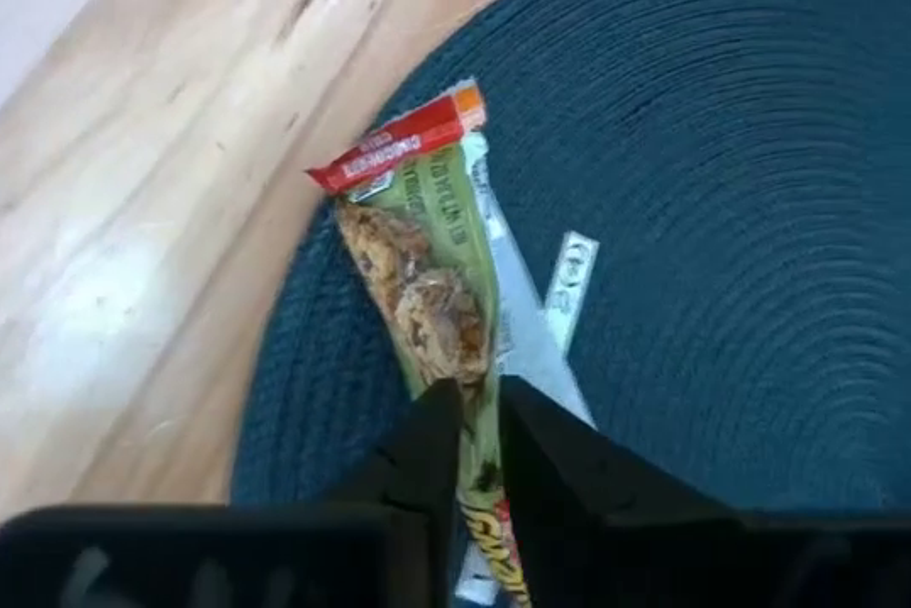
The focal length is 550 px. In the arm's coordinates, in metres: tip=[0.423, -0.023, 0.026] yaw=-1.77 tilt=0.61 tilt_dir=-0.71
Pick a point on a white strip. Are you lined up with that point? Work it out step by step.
White strip: at (569, 278)
Spot straight below the gripper: (438, 405)
Offset right in the image ≈ 0.036 m
Offset up in the image ≈ 0.033 m
Image right, in the arm's axes = (cos(yaw), sin(yaw)) = (cos(-1.77), sin(-1.77)) = (-0.198, -0.980)
Image up, in the arm's axes = (-sin(yaw), cos(yaw)) = (0.980, -0.198)
Move = offset right × image right + offset up × image up = 0.036 × (-0.198, -0.980) + 0.033 × (0.980, -0.198) = (0.025, -0.042) m
New position = tip + move = (0.423, -0.023) + (0.025, -0.042) = (0.448, -0.065) m
Distance to move = √(0.025² + (-0.042)²) = 0.049 m
Lined up (within 0.02 m)? 0.049 ≥ 0.02, so no
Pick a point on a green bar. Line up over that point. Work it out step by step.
Green bar: at (425, 290)
Spot straight below the gripper: (438, 405)
Offset right in the image ≈ -0.009 m
Offset up in the image ≈ 0.024 m
Image right, in the arm's axes = (cos(yaw), sin(yaw)) = (cos(-1.77), sin(-1.77)) = (-0.198, -0.980)
Image up, in the arm's axes = (-sin(yaw), cos(yaw)) = (0.980, -0.198)
Move = offset right × image right + offset up × image up = -0.009 × (-0.198, -0.980) + 0.024 × (0.980, -0.198) = (0.025, 0.004) m
New position = tip + move = (0.423, -0.023) + (0.025, 0.004) = (0.448, -0.019) m
Distance to move = √(0.025² + 0.004²) = 0.025 m
Already lined up (within 0.02 m)? 0.025 ≥ 0.02, so no
